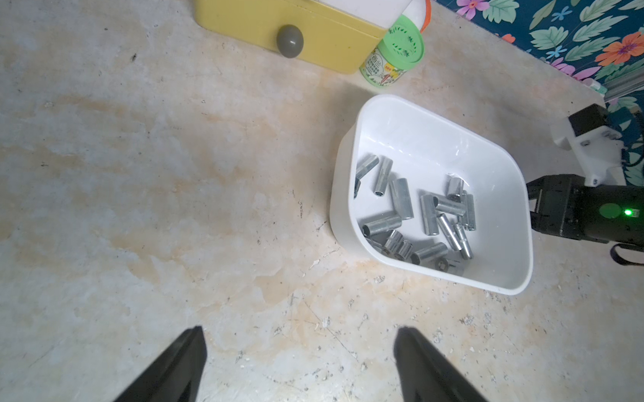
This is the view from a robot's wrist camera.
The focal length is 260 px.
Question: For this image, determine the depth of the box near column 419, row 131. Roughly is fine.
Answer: 315 mm

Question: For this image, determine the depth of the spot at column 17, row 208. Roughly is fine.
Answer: 178 mm

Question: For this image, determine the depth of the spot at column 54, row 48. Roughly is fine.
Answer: 207 mm

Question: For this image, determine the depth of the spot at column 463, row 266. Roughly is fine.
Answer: 332 mm

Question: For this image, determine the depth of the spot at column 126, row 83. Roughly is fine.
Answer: 226 mm

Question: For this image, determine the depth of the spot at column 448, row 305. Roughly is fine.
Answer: 331 mm

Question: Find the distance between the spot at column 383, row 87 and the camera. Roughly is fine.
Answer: 355 mm

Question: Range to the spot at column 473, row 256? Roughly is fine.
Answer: 360 mm

